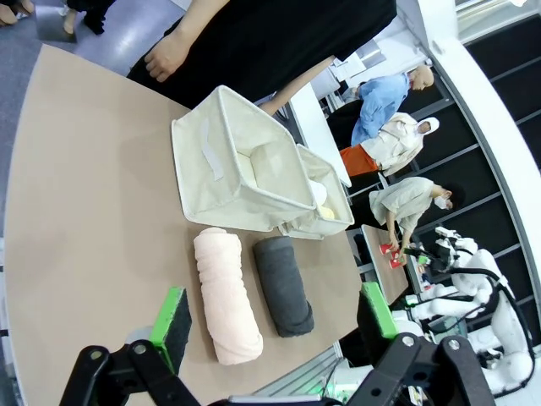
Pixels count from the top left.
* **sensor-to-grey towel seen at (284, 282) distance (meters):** 0.58
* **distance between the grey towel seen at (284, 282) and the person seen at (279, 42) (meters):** 0.52
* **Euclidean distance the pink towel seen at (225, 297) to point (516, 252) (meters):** 4.27
